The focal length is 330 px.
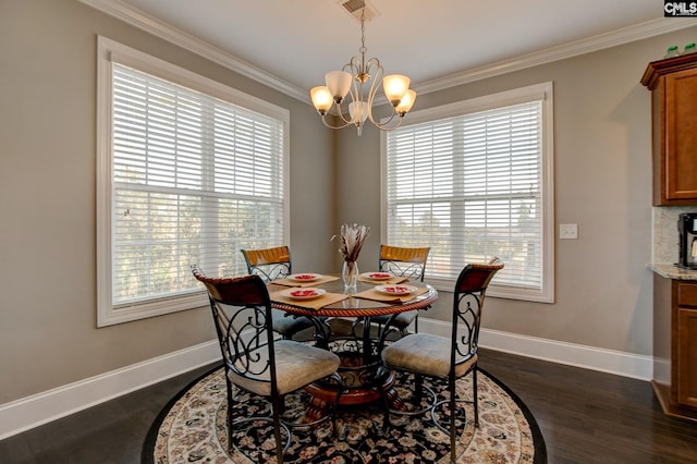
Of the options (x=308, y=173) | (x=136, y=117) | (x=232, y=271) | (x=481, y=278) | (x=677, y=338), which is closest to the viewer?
(x=481, y=278)

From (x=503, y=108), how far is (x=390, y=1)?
1621mm

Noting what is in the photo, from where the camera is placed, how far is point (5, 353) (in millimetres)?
1979

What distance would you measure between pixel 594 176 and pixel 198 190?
3.49 metres

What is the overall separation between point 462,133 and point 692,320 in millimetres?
2389

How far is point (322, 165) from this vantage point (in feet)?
14.2

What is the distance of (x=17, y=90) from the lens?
202 cm

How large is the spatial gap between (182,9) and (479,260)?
341 centimetres

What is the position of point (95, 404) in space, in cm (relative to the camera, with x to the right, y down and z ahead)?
(-175, 119, 229)

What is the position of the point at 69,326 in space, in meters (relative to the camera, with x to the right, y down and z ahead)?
(-1.88, 0.63, 2.23)

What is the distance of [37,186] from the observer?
210cm

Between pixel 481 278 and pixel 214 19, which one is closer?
pixel 481 278

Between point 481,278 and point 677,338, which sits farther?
point 677,338

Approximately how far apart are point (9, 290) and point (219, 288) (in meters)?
1.53

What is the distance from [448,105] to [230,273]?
9.55 feet

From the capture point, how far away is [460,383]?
2572 millimetres

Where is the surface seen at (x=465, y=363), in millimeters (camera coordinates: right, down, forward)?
(659, 739, 1868)

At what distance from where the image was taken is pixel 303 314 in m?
1.77

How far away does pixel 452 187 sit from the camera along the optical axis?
3646mm

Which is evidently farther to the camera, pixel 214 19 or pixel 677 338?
pixel 214 19

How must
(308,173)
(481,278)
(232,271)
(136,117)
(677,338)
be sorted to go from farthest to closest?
1. (308,173)
2. (232,271)
3. (136,117)
4. (677,338)
5. (481,278)

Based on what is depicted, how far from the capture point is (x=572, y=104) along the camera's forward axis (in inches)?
117

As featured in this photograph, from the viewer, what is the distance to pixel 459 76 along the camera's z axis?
3512mm
